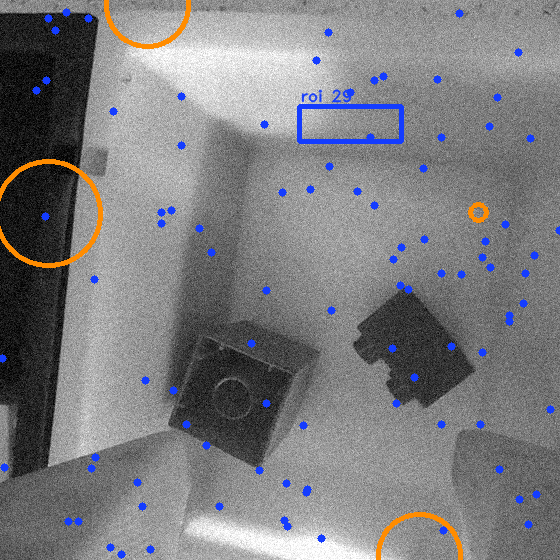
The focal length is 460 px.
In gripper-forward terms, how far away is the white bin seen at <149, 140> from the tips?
0.051 m ahead.
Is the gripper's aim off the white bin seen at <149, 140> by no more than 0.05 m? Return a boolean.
false
